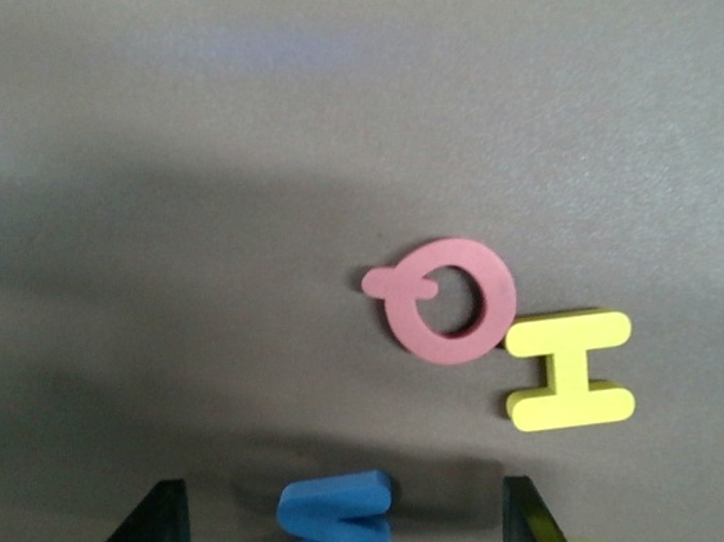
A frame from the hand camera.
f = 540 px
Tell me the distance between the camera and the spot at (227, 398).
Approximately 14.8 cm.
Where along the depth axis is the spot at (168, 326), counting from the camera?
About 14.7 cm from the camera.
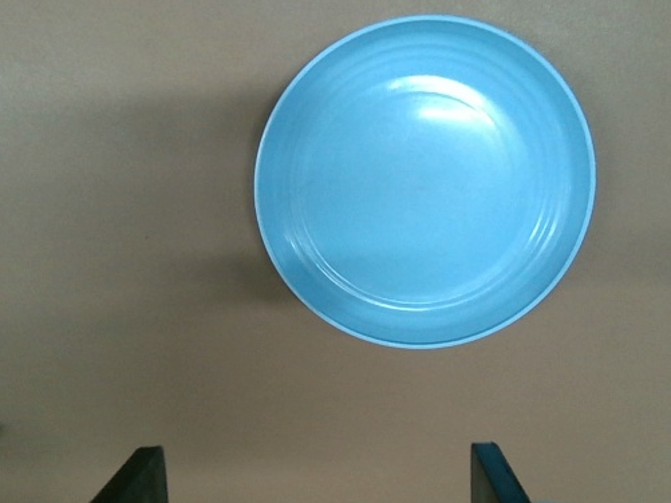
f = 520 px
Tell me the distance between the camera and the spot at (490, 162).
Approximately 31.1 cm.
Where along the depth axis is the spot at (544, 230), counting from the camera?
About 31.4 cm from the camera.
